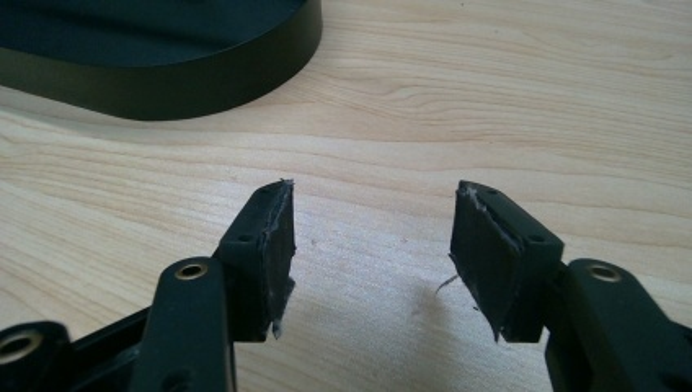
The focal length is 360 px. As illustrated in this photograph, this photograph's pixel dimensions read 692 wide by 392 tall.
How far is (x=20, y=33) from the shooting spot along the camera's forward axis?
210mm

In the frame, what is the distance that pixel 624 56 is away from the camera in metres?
0.19

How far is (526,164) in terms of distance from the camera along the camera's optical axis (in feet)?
0.49

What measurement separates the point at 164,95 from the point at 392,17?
5.61 inches

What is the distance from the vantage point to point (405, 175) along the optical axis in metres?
0.15

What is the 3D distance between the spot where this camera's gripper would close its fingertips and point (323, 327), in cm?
3.8

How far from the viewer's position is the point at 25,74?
6.67 inches

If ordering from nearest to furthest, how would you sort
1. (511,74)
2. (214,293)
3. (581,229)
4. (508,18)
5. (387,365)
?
1. (214,293)
2. (387,365)
3. (581,229)
4. (511,74)
5. (508,18)

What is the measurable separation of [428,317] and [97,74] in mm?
164

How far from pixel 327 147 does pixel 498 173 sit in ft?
0.24

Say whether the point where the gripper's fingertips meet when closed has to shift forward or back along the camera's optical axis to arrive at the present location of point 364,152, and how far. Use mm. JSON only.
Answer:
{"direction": "forward", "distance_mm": 41}

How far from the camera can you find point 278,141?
159 millimetres

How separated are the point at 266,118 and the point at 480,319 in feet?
0.40

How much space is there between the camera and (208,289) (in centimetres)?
6.2

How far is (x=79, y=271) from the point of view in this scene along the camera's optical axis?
12.5cm

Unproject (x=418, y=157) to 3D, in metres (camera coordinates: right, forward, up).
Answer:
(0.031, 0.152, 0.016)

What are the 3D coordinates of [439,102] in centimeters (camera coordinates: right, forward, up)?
(4.6, 17.1, 4.5)

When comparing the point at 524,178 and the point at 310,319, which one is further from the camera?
the point at 524,178

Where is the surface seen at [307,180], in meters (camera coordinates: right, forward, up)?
(-0.015, 0.146, 0.006)

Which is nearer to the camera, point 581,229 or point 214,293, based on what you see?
point 214,293

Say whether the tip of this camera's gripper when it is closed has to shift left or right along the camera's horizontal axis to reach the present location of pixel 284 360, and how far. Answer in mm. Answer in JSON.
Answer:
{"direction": "left", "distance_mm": 27}

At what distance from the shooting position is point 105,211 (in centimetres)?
14.0

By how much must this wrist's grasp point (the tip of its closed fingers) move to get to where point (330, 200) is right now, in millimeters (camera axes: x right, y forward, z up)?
(-15, 28, 5)

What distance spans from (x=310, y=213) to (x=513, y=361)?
83mm

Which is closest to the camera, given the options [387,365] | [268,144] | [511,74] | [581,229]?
[387,365]

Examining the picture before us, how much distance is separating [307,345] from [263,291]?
0.150ft

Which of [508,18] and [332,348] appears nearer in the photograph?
[332,348]
